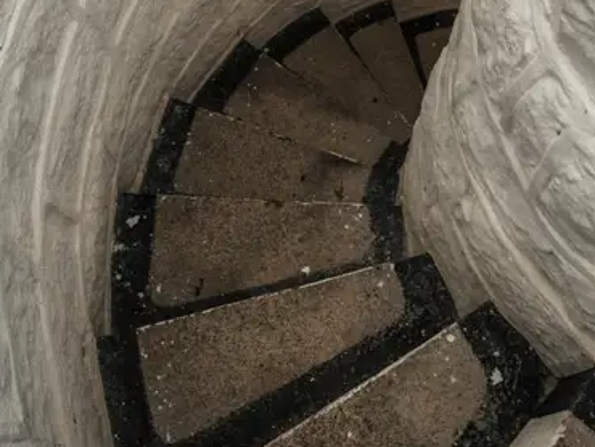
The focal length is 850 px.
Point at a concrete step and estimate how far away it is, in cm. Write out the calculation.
Position in the image: (258, 344)
Edge pixels: (148, 393), (399, 283)
Apparent size = sqrt((399 - 148)^2 + (393 - 283)^2) = 274 px
Physical size: about 60.0 cm
Distance = focal length * physical size / apparent size = 850 * 60.0 / 274 = 186.1 cm
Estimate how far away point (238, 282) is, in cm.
206.7
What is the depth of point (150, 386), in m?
1.816
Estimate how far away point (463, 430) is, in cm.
170.7
